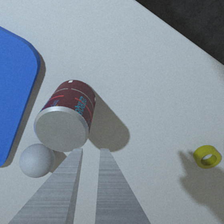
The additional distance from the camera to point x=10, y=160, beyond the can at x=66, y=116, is 186 mm.
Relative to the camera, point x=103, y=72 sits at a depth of 320 mm.
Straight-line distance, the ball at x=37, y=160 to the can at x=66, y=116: 159 mm.
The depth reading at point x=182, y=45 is 297 mm.
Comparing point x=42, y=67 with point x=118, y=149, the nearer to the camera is point x=42, y=67.
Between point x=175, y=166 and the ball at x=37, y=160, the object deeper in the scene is point x=175, y=166.
